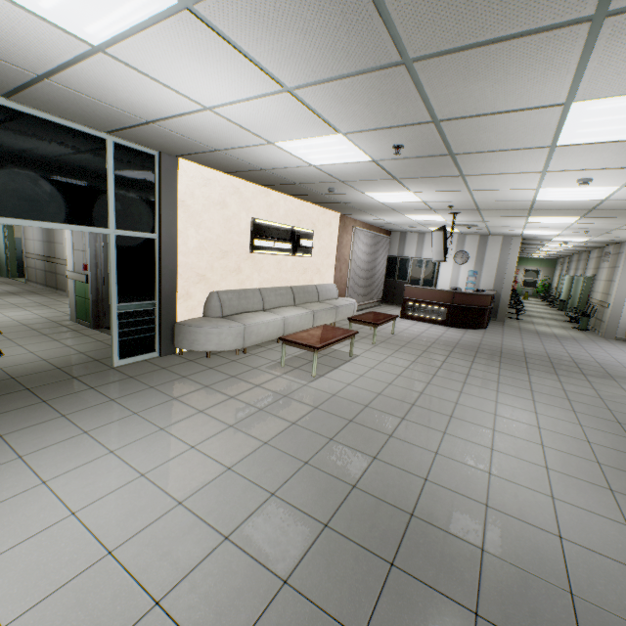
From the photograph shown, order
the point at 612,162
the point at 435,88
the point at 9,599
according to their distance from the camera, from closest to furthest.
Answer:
the point at 9,599 → the point at 435,88 → the point at 612,162

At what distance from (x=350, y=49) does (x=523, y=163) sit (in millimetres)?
3031

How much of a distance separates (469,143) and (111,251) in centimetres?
483

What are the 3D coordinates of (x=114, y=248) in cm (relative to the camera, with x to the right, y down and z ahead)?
(-287, -93, 453)

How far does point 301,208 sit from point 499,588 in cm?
775

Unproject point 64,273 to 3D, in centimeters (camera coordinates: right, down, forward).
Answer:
(-780, -124, 980)

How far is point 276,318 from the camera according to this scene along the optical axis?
257 inches

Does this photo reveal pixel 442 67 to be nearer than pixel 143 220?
Yes

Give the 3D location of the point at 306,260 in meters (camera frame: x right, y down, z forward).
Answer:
(-0.18, -1.46, 8.76)

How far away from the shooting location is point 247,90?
271 cm

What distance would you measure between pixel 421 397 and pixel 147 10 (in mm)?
4905

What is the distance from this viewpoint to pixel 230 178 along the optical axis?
6.02 meters

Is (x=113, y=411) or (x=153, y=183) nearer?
(x=113, y=411)

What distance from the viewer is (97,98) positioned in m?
3.12

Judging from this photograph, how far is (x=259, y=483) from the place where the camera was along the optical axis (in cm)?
266

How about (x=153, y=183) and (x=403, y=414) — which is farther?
(x=153, y=183)

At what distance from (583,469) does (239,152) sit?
5639 millimetres

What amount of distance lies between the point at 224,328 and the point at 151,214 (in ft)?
7.02

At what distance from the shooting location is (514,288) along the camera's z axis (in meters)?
12.7

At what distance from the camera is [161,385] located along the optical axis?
4309 mm

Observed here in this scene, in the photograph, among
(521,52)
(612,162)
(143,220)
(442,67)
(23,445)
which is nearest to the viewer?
(521,52)

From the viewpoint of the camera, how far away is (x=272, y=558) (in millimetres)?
2029

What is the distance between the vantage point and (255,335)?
6.03 m
